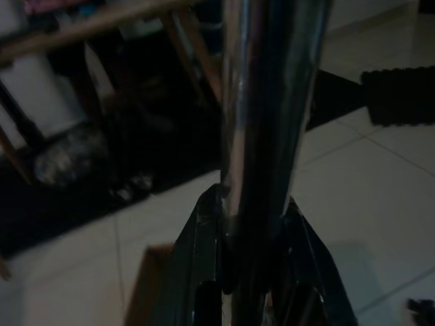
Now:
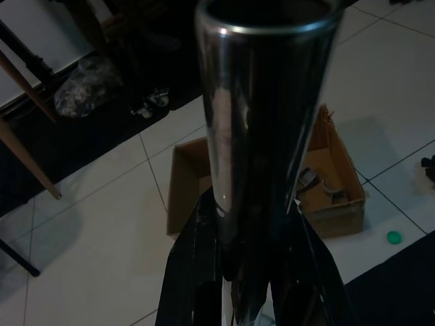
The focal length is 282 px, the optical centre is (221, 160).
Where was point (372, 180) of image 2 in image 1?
hidden
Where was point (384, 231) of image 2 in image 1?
out of view
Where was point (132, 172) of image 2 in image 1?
[97, 261]
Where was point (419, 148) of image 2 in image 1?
[402, 284]
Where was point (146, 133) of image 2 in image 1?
[122, 215]
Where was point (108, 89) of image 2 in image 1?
[94, 160]
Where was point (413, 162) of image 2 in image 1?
[398, 301]
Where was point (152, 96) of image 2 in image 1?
[135, 178]
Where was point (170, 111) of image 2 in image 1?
[151, 195]
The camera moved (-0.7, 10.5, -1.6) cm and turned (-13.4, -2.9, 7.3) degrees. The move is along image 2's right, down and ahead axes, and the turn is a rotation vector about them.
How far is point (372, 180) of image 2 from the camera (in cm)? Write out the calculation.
Match in image 1: hidden, so can't triangulate
Depth ≈ 67.2 cm
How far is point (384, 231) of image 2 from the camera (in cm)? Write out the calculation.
Match in image 1: out of view, so can't triangulate
Depth ≈ 60.0 cm
